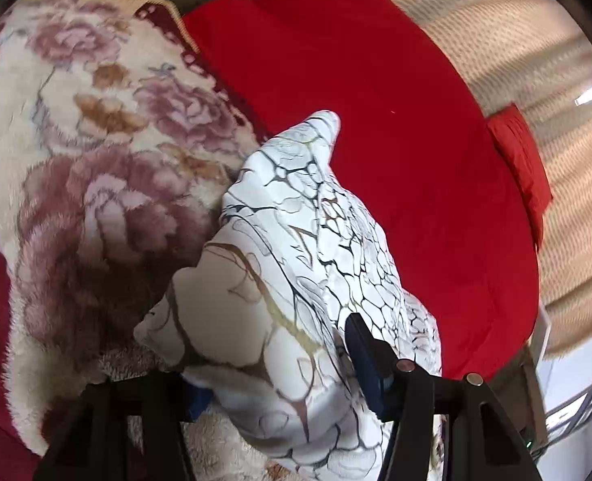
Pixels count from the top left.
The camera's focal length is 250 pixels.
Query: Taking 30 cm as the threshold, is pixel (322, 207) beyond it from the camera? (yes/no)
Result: No.
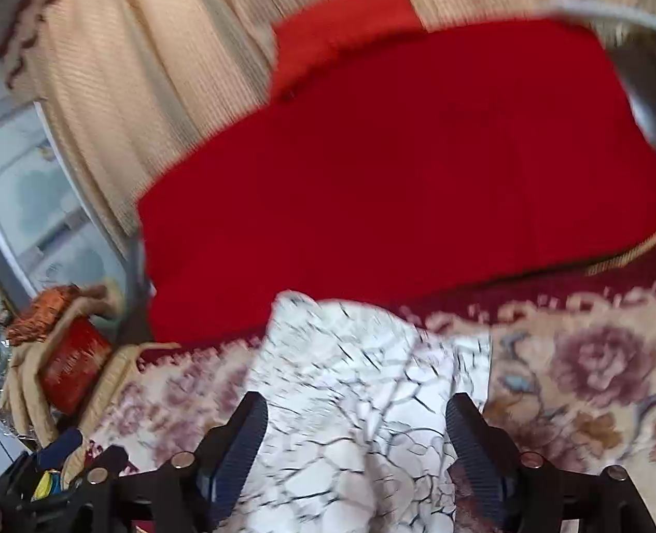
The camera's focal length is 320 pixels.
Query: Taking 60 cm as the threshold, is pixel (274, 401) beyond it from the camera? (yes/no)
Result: No.
